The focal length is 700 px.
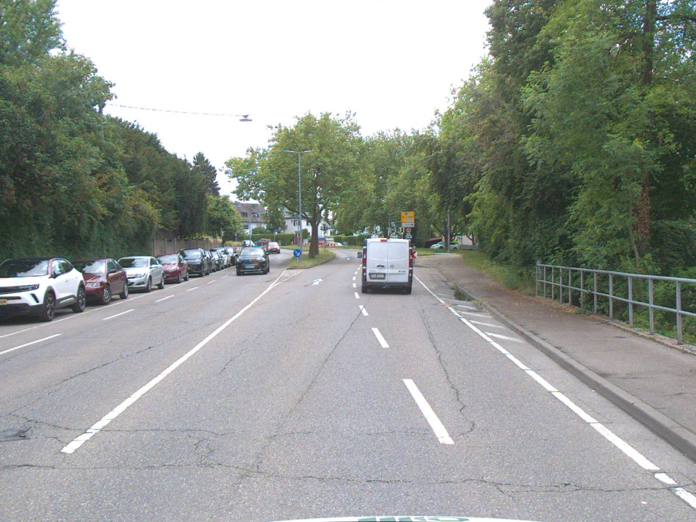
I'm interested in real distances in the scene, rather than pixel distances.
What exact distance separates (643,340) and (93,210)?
75.2 feet

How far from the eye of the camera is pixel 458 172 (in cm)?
3437

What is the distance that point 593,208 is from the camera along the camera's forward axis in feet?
54.5

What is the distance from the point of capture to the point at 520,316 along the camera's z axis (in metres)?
16.4

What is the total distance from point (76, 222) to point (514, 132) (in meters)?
17.4

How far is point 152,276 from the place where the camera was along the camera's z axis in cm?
2936

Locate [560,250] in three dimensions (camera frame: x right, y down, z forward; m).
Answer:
(6.20, -0.29, 20.25)

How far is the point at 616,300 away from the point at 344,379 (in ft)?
30.2

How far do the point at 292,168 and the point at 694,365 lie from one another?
53288 millimetres

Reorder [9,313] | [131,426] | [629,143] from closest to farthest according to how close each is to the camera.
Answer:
[131,426], [629,143], [9,313]

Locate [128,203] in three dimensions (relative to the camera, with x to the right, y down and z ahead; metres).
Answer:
(-10.78, -2.69, 34.96)

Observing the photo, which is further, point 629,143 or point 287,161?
point 287,161

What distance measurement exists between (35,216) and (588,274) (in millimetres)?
16218

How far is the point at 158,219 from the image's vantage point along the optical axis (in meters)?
40.0

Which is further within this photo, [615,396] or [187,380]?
[187,380]

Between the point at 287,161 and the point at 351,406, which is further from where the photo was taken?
the point at 287,161

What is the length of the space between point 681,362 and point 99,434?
719 centimetres

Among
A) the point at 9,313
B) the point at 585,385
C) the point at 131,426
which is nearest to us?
the point at 131,426

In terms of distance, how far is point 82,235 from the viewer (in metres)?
29.2

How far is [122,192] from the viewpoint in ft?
111

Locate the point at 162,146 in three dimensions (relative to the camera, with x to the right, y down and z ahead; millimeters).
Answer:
(-13033, -7673, 49968)

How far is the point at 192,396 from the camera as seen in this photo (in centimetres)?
774

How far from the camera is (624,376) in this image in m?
8.33
